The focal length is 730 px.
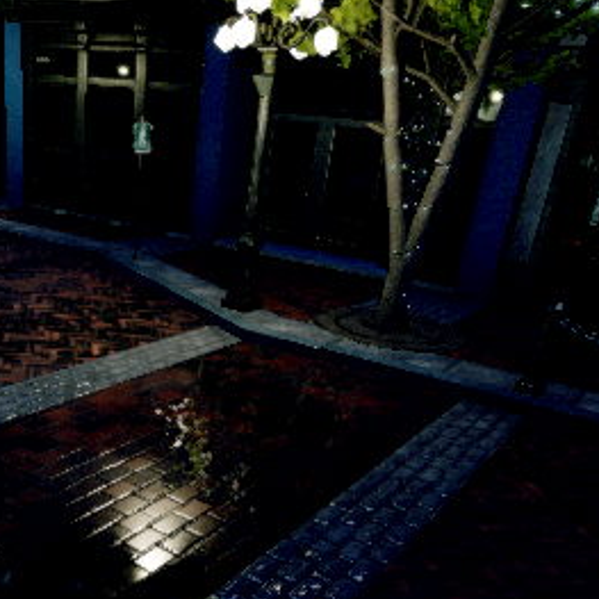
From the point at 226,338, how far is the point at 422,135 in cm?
518

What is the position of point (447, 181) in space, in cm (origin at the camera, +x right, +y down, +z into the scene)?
(151, -115, 893)

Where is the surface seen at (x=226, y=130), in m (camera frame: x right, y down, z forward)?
(-1.40, -2.76, 13.69)

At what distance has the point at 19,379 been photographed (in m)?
6.40

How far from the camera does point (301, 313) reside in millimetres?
9744

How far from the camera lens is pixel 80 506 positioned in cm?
435

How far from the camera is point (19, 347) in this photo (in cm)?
729

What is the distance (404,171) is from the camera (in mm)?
9034

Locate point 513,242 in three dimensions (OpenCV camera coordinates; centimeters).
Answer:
(301, -65, 1197)

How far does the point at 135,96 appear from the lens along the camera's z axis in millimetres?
14524

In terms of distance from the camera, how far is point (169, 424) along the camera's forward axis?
5.86 meters

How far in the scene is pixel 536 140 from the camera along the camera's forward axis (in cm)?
1166

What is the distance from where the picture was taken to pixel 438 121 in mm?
12047
